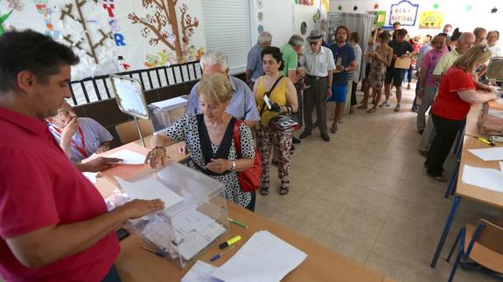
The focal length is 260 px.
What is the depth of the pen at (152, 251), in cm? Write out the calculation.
Edge pixels: (140, 248), (165, 255)
Real size parallel to the image plane ~ 11.3 cm
Apparent size = sqrt((165 - 140)**2 + (255 - 248)**2) = 26 px
Distance = focal length * real size / apparent size = 260 * 11.3 / 26 = 113.0 cm
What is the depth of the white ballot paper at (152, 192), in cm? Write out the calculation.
Edge pixels: (114, 178), (182, 198)
Real size parallel to the image plane ~ 31.8 cm
Apparent size = sqrt((182 - 114)**2 + (198 - 178)**2) = 71 px
Distance = focal length * real size / apparent size = 260 * 31.8 / 71 = 116.5 cm
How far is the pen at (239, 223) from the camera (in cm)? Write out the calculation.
Edge pixels: (227, 219), (248, 227)
Real size parallel to the image plane ~ 10.7 cm
Apparent size = sqrt((248 - 227)**2 + (227 - 219)**2) = 22 px
Distance = focal length * real size / apparent size = 260 * 10.7 / 22 = 126.5 cm
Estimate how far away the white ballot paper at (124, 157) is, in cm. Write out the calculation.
Edge pixels: (106, 155), (145, 159)
Real size parallel to the image plane ~ 31.4 cm
Apparent size = sqrt((145 - 106)**2 + (159 - 155)**2) = 39 px
Distance = focal length * real size / apparent size = 260 * 31.4 / 39 = 209.3 cm
